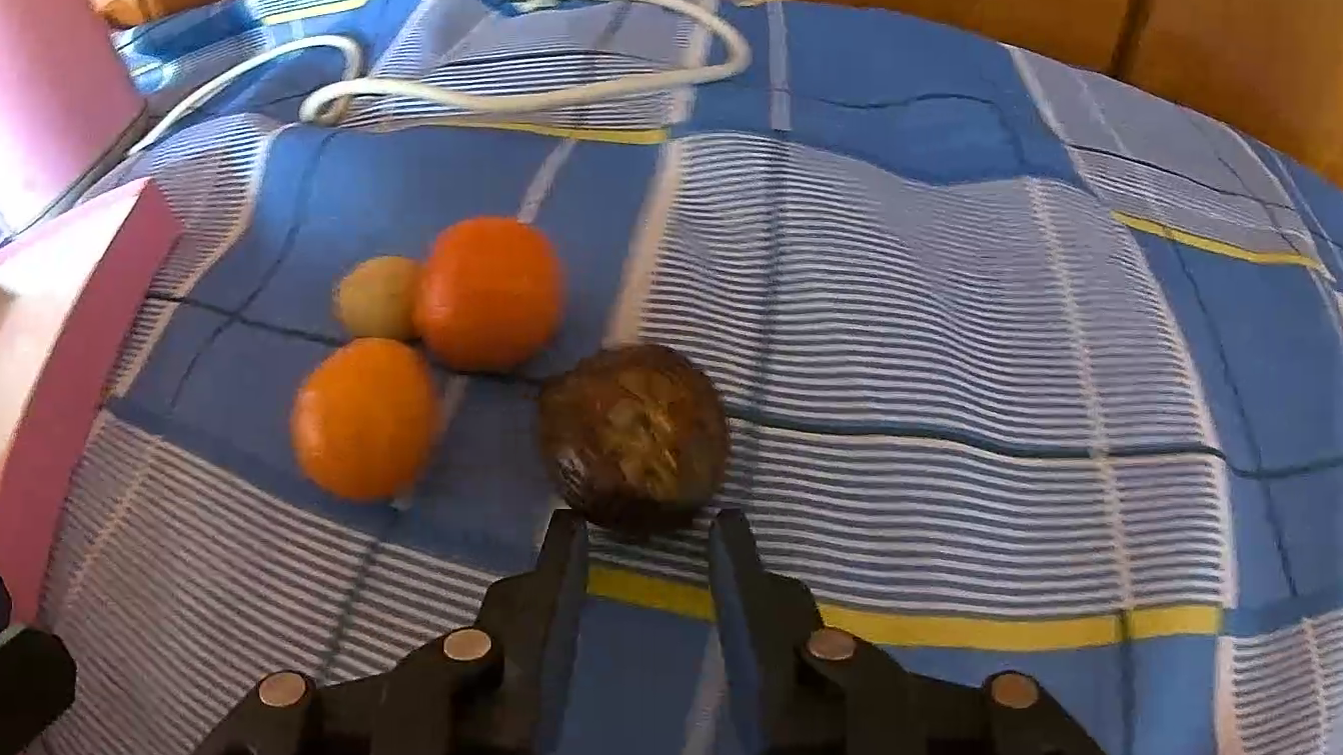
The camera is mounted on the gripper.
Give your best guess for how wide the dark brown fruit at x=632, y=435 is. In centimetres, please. 3.8 cm
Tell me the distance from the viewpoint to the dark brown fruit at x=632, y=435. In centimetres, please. 11.7 cm
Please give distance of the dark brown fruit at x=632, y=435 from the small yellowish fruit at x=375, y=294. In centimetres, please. 8.3 cm
